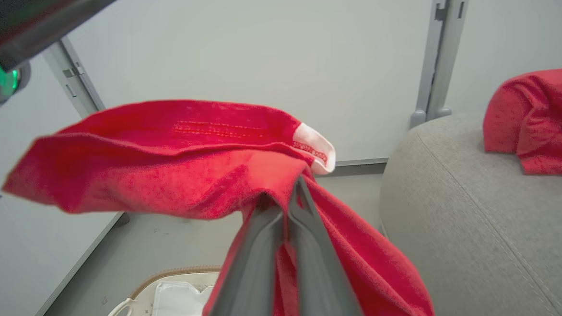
Work out how far pixel (x=192, y=66) is from the camera's viewpoint. Reply in plain English.
It's roughly 656 mm from the lens.
camera-to-pixel (x=110, y=29) minus camera-to-pixel (x=420, y=245)? Reply in plain English.
276 mm farther.
Work out whether pixel (x=243, y=135) or pixel (x=474, y=44) is the more distant one. Reply in plain English.
Looks like pixel (x=474, y=44).
What's the range from the camera to pixel (x=105, y=286)? Reply in plain English.
It's 614 mm away.
Please determine how far apart pixel (x=349, y=88) and pixel (x=243, y=135) are. Reply in plain English.
About 605 mm apart.
How far are pixel (x=110, y=29) and pixel (x=474, y=44) from each other? Reply in plain English.
I get 944 mm.
